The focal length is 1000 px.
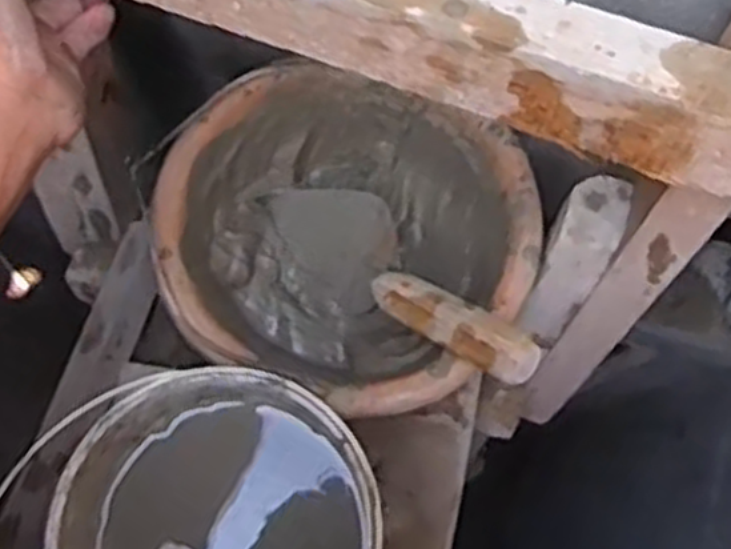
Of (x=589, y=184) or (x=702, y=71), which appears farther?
(x=589, y=184)

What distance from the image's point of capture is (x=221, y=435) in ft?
4.213

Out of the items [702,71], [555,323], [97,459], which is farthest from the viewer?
[555,323]

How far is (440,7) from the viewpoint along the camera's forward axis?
42.6 cm

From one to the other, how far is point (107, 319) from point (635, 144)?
53.1 centimetres

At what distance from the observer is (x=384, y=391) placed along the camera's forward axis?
648 millimetres

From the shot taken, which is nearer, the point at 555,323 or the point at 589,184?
the point at 589,184

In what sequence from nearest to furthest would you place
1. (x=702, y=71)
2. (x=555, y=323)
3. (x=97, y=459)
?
1. (x=702, y=71)
2. (x=97, y=459)
3. (x=555, y=323)

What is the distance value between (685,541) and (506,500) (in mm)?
890

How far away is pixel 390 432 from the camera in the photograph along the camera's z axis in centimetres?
77.2

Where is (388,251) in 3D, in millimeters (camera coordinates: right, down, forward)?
(17, -18, 737)

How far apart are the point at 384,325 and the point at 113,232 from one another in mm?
288

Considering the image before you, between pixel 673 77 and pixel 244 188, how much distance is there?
0.412 m

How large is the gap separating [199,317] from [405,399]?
146 millimetres

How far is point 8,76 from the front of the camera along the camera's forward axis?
16.41 inches

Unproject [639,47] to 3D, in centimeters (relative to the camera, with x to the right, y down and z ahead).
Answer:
(11.8, -9.8, 42.3)

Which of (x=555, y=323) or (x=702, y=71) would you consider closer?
(x=702, y=71)

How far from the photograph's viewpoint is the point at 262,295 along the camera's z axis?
0.758 metres

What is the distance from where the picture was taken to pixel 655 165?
458 millimetres

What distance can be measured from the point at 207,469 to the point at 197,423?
0.197 feet

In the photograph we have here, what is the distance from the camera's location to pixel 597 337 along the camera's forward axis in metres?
0.746

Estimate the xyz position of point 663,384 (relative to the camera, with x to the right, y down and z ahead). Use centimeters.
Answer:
(47.8, 17.4, 160.1)

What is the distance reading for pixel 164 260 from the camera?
67.1 cm
